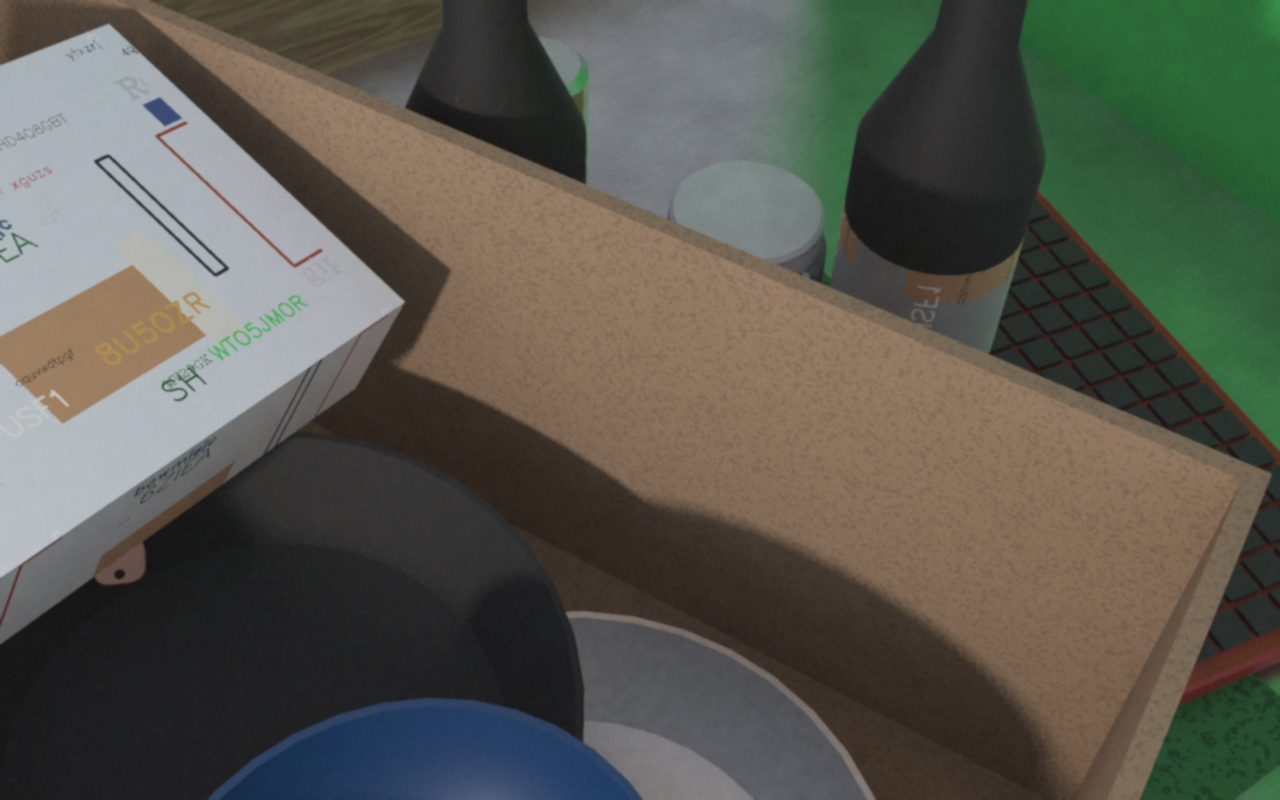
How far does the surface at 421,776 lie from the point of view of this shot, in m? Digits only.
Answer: 0.489
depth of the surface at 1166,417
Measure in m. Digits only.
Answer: 0.746
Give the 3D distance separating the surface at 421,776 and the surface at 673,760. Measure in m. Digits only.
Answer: 0.163
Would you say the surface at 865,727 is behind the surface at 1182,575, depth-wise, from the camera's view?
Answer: yes
